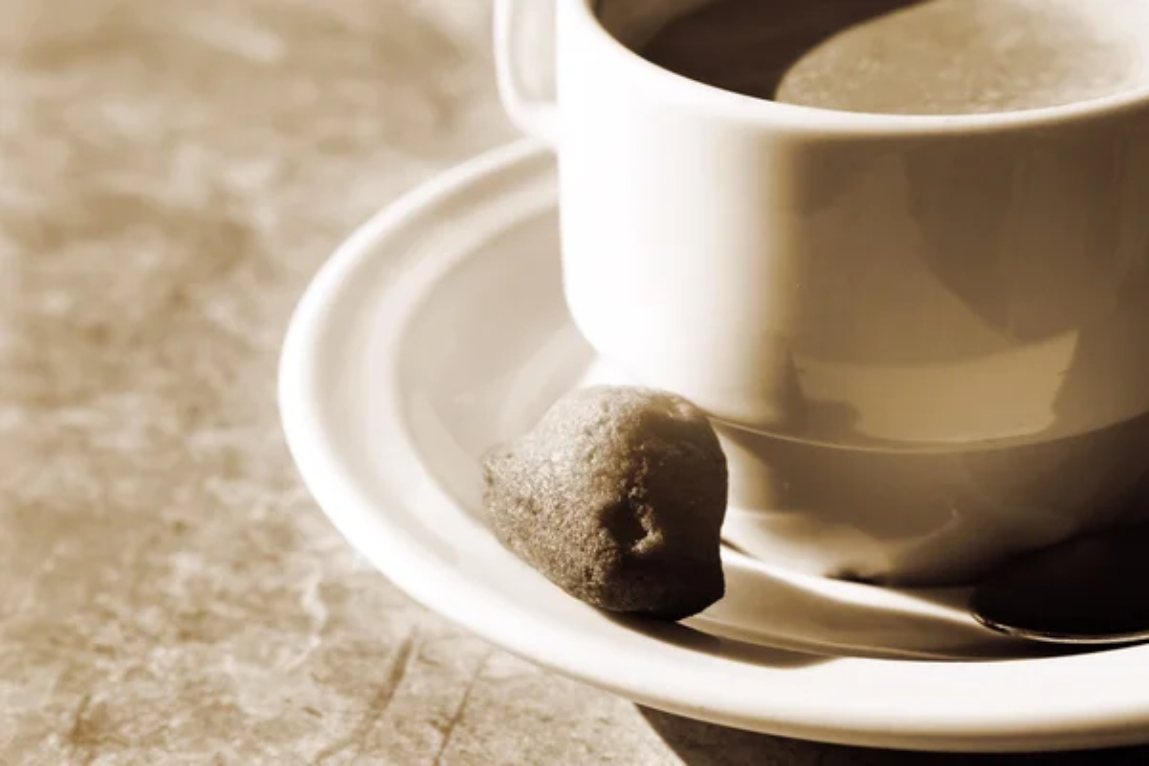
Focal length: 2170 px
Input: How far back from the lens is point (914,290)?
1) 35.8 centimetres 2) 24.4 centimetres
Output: 2
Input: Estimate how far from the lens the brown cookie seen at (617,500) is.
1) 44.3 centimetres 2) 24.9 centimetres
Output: 2
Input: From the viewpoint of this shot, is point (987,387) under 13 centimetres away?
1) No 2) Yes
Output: 1
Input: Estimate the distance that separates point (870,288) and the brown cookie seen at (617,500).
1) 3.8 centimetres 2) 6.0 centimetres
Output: 1
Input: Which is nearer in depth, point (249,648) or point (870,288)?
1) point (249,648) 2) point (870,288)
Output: 2
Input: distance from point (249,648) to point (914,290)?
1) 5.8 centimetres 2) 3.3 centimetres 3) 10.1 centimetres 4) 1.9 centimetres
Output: 3
